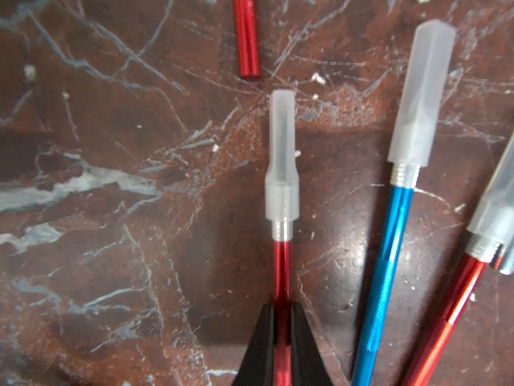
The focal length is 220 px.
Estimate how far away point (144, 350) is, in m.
0.101
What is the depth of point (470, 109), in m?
0.079
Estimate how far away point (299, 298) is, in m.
0.095
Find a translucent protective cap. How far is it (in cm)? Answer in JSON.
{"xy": [434, 38], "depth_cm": 6.6}
